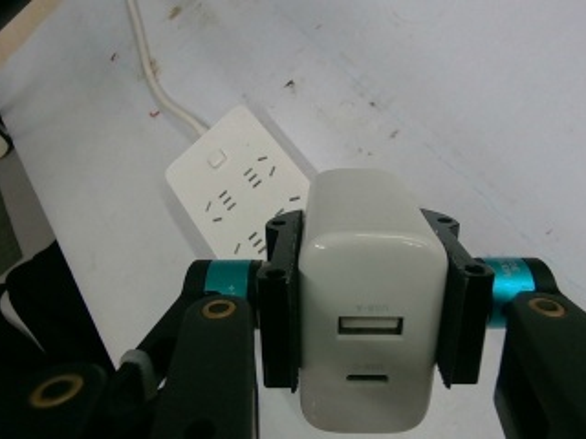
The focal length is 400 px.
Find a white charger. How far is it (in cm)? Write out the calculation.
Pixel: (370, 282)
Edges: (300, 300), (441, 302)
Size in pixels = √((441 - 300)² + (302 - 300)²) = 141 px
Actual size ≈ 2.8 cm
Depth = focal length · actual size / size in pixels = 400 · 2.8 / 141 = 7.9 cm
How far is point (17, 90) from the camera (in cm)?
44.4
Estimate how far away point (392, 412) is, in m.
0.090
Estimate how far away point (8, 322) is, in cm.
46.4
